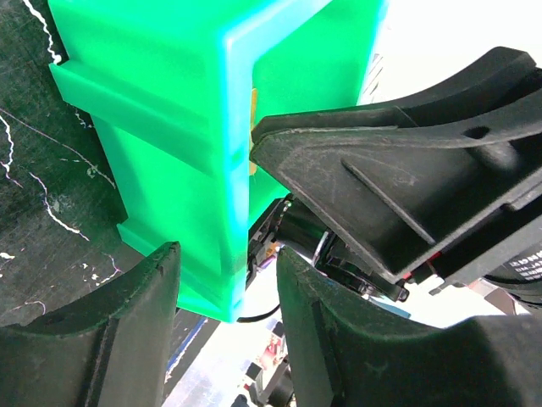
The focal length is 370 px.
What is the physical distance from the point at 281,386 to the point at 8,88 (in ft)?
3.44

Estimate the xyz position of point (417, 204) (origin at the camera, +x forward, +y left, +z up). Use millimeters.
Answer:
(158, -60, -1)

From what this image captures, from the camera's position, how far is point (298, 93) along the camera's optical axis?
21.0 cm

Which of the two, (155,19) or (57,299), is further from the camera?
(57,299)

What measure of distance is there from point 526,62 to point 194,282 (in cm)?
17.0

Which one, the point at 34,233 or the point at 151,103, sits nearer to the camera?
the point at 151,103

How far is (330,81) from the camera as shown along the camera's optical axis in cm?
19.5

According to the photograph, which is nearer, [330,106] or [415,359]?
[415,359]

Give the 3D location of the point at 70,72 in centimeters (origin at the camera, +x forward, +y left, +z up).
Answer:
(11.6, 6.7, 4.4)

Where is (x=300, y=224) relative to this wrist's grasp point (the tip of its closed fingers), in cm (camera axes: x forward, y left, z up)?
(25.4, -4.9, -0.3)

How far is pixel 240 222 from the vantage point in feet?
0.42

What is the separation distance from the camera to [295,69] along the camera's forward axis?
201mm

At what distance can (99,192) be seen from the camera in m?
0.17

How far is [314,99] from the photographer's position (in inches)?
8.14

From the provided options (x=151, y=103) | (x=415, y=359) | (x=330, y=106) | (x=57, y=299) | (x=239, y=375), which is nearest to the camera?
(x=415, y=359)

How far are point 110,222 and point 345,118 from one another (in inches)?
4.99

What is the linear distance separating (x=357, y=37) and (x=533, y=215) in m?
0.10

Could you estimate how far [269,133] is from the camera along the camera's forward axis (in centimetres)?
15.2

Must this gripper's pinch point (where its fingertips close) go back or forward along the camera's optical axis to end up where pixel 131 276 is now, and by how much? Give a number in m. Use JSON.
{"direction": "back", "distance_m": 0.046}

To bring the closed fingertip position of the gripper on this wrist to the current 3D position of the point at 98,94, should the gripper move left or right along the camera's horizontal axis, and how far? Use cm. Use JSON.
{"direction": "left", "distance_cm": 3.7}

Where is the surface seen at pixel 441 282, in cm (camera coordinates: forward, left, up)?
(16.2, -7.2, -3.4)

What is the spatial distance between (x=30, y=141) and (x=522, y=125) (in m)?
0.17

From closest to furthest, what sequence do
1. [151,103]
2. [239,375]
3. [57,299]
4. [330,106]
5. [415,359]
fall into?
[415,359]
[151,103]
[57,299]
[330,106]
[239,375]

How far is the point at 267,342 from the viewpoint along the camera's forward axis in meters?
0.82

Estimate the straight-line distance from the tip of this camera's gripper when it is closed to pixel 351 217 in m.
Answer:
0.06

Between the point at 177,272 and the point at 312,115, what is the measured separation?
89mm

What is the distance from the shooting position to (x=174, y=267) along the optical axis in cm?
13.2
